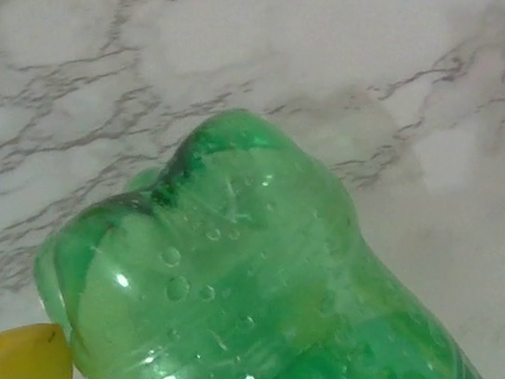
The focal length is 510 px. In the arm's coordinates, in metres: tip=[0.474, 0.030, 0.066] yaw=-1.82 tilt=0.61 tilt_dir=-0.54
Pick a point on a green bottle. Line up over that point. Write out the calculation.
Green bottle: pixel (249, 322)
Going straight down, the gripper lands at: (315, 352)
Error right in the image ≈ -0.013 m
Error up in the image ≈ 0.005 m
Image right, in the arm's axes = (cos(yaw), sin(yaw)) = (cos(-1.82), sin(-1.82)) = (-0.247, -0.969)
Image up, in the arm's axes = (-sin(yaw), cos(yaw)) = (0.969, -0.247)
Move = error right × image right + error up × image up = -0.013 × (-0.247, -0.969) + 0.005 × (0.969, -0.247) = (0.008, 0.011) m
New position = tip + move = (0.474, 0.030) + (0.008, 0.011) = (0.482, 0.041) m
Length of the move = √(0.008² + 0.011²) = 0.014 m
Lined up to begin with (within 0.02 m)? 0.014 < 0.02, so yes
